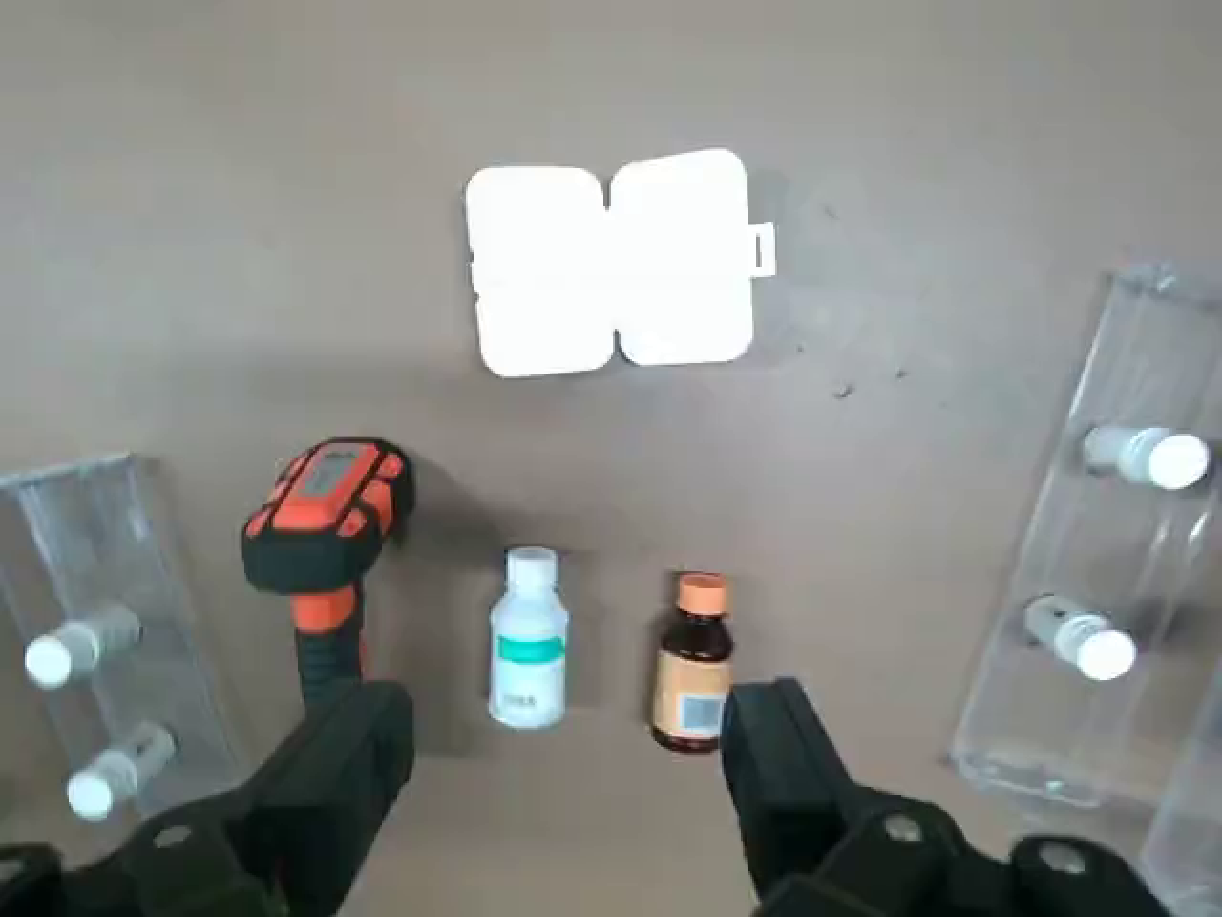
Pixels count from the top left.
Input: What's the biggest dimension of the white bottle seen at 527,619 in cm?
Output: 10.4
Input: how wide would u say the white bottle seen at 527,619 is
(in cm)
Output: 4.3
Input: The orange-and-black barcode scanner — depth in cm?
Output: 38.1
